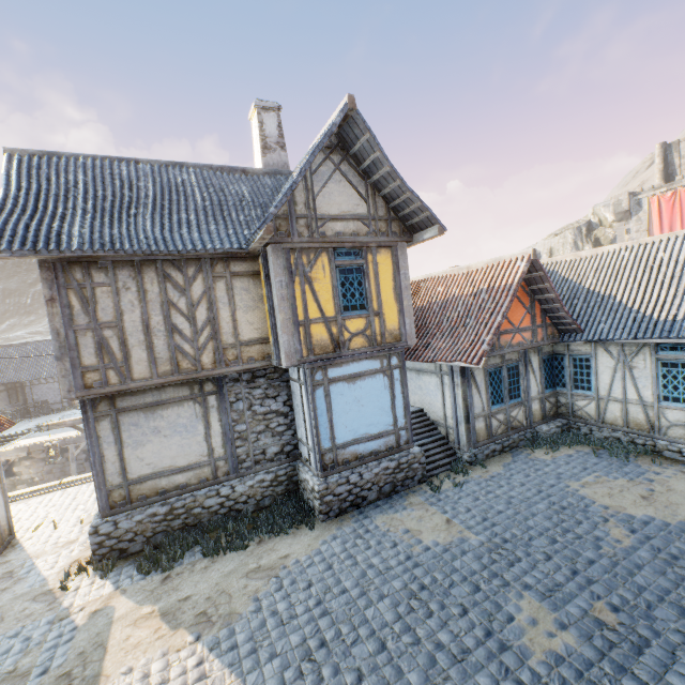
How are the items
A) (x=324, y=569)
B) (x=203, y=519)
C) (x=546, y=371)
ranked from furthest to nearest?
(x=546, y=371)
(x=203, y=519)
(x=324, y=569)

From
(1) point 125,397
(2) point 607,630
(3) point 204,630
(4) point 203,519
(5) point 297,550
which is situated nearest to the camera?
(2) point 607,630

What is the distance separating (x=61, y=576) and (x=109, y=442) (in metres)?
3.04

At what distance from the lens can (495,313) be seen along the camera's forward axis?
9.99 metres

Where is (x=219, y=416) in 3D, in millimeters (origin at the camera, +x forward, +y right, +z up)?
(9211, -3296, -2001)

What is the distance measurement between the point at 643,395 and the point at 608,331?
6.96 ft

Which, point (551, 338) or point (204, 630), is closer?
point (204, 630)

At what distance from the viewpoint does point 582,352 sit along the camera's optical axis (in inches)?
458

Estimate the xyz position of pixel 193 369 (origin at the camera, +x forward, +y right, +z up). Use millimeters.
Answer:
(8367, -3648, -667)

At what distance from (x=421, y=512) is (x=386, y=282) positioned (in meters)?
6.11

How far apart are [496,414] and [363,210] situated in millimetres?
7777

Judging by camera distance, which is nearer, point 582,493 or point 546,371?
point 582,493

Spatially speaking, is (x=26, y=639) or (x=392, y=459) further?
(x=392, y=459)

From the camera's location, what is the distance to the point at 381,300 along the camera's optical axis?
9.66m

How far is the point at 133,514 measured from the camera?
27.0 ft

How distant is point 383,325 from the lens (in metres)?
9.65

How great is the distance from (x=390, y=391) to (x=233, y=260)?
548cm

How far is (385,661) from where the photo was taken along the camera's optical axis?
4992 millimetres

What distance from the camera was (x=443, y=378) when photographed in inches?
442

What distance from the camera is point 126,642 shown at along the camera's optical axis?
229 inches

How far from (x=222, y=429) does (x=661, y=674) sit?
902 centimetres

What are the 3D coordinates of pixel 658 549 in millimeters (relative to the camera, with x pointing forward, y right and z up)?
(6480, 5984, -3919)

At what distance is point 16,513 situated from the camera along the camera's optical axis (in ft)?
36.3
